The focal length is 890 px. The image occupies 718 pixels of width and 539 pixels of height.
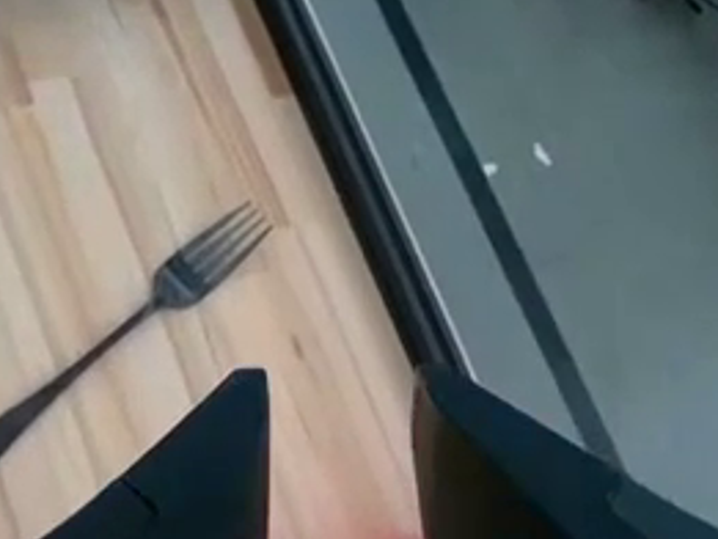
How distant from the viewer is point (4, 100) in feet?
1.358

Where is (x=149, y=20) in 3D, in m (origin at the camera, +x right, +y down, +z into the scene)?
(-0.116, -0.138, 0.480)

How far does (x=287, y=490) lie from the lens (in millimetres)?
424

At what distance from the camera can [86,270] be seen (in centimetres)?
40.7

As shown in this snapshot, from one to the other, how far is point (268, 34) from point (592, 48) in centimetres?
186.2

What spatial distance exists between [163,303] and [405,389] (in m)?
0.142

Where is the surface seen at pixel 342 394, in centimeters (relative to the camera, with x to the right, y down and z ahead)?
(-1.0, 6.4, 46.1)

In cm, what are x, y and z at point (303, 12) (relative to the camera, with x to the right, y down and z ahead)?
(-3.4, -15.3, 52.8)

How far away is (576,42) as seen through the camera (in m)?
2.205

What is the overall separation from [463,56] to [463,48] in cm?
2.2

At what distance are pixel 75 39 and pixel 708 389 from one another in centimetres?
180.4

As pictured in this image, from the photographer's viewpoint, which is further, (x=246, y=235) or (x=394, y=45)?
(x=394, y=45)

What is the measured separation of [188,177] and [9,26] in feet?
0.386

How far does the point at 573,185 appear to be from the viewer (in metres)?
1.994

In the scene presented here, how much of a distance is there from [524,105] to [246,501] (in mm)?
2000

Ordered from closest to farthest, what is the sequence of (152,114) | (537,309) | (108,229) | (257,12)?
(108,229)
(152,114)
(257,12)
(537,309)

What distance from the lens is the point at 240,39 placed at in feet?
1.680

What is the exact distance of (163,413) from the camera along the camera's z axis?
0.403 meters

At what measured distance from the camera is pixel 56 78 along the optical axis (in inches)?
17.12

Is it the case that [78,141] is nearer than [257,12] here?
Yes

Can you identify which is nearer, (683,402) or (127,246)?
(127,246)

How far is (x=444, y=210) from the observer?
1.750 metres

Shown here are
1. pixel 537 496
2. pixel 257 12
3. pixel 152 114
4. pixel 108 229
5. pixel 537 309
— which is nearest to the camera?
pixel 537 496
